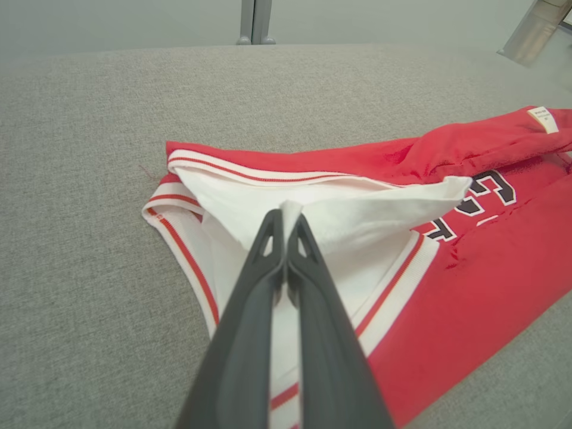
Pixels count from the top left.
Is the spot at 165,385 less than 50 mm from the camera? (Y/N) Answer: N
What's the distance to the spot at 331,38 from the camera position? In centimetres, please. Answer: 80.4 cm
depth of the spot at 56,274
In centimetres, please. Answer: 14.7 cm
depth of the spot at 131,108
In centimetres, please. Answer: 23.8 cm
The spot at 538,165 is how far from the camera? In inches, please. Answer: 11.6 in
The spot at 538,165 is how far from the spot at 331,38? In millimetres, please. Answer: 690 mm
